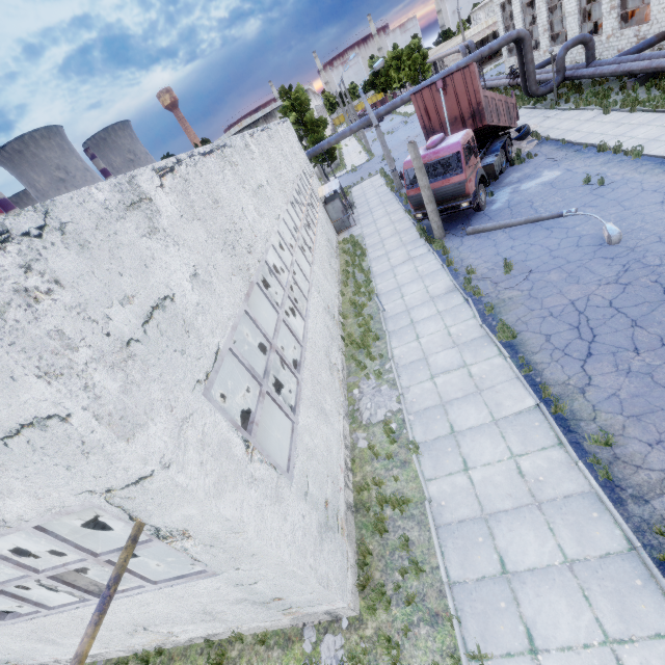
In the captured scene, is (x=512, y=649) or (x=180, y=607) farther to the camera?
(x=180, y=607)

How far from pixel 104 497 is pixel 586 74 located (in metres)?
32.7

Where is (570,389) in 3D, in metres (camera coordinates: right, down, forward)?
(5.53, 1.31, 7.71)

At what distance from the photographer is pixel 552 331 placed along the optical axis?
30.0 ft

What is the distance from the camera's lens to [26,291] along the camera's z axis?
10.0ft

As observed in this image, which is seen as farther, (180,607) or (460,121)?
(460,121)

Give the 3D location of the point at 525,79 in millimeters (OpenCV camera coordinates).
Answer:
(13976, -18346, 24109)

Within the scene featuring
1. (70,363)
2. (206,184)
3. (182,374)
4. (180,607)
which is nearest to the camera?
(70,363)

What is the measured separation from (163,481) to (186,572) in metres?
2.85

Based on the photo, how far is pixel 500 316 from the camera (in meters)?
10.5

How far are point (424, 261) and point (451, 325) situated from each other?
5.22 m

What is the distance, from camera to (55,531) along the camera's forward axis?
15.2 feet

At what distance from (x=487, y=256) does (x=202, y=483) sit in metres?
13.1

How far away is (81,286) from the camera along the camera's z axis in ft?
11.8

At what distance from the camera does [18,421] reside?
10.4 ft

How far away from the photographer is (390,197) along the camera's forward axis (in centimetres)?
2531

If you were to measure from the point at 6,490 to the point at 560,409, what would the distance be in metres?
9.49

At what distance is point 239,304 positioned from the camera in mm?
6672

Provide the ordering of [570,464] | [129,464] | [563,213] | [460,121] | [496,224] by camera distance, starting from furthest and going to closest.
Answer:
[460,121] > [496,224] > [563,213] > [570,464] > [129,464]

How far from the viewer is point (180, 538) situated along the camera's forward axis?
4551 millimetres

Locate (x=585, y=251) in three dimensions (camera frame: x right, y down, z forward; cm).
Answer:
(832, -265, 1093)

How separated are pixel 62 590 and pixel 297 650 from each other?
4.38 metres

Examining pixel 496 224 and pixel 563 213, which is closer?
pixel 563 213
